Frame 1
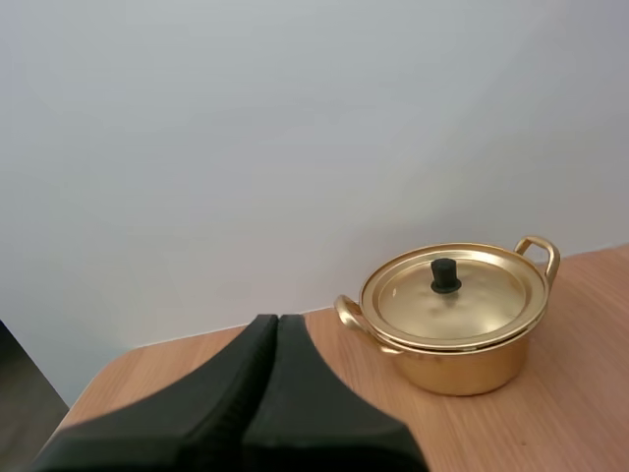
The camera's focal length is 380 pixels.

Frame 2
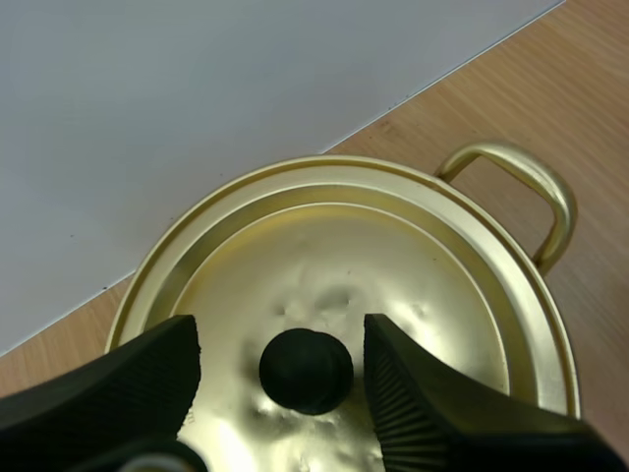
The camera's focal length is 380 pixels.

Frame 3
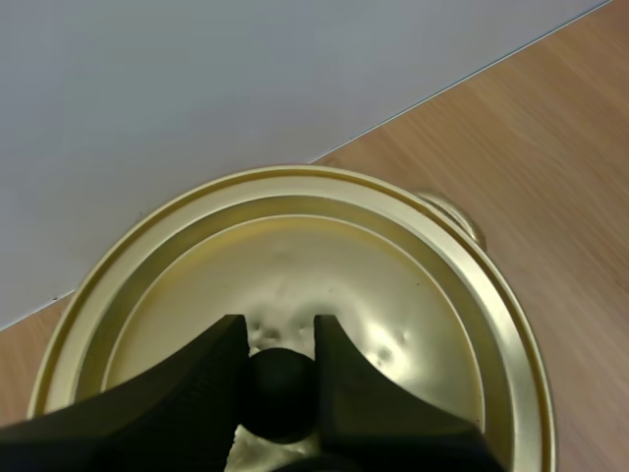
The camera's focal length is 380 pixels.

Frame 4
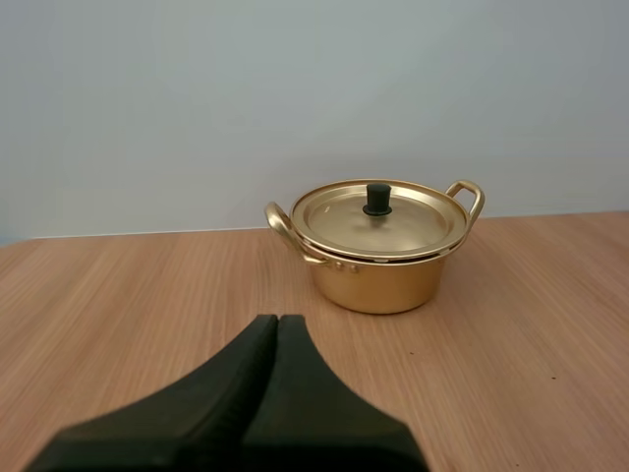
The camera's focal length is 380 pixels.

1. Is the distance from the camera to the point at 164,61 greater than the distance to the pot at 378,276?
Yes.
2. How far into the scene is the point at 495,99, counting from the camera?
453 millimetres.
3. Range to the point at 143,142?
443 millimetres.
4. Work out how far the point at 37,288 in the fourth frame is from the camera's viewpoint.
397 millimetres.
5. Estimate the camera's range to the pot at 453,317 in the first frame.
327 millimetres.
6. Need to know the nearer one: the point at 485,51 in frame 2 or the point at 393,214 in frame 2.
The point at 393,214 in frame 2.
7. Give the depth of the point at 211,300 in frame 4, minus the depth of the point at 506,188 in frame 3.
100 millimetres.
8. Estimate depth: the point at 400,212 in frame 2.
157 millimetres.
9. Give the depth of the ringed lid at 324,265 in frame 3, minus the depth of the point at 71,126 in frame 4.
-269 millimetres.
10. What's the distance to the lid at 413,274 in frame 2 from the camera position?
148 millimetres.
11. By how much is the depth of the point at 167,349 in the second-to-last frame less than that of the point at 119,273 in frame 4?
271 millimetres.
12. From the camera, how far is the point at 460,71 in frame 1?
401 millimetres.
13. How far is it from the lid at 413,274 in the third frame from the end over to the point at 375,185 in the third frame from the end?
40 millimetres.
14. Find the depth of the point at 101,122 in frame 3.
165 millimetres.
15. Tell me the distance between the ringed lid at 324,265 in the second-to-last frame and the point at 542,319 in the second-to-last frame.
168 millimetres.
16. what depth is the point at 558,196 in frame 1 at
461 millimetres.
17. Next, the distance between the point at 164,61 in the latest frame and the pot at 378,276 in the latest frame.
318 millimetres.
